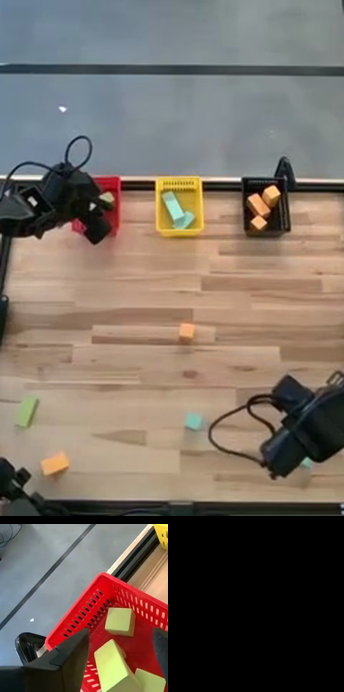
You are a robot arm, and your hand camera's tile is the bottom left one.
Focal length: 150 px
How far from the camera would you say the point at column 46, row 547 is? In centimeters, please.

About 200 cm from the camera.

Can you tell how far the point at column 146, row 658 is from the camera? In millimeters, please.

Approximately 175 mm.

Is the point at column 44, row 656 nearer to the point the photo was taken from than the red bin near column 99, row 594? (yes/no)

yes

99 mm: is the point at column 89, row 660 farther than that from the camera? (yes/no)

yes

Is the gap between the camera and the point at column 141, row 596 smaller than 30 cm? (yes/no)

yes

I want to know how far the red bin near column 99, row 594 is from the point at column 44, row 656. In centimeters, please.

~14 cm

